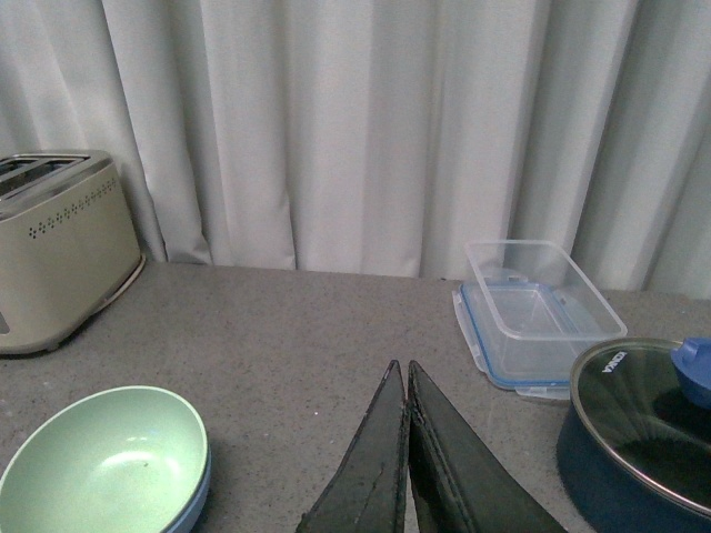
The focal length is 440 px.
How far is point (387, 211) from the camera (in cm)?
61.7
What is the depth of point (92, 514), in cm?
33.2
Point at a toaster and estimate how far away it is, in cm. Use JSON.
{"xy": [70, 252], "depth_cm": 53.1}
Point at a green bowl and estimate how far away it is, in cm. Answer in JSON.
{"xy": [117, 461], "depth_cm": 36.2}
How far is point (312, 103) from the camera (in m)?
0.56
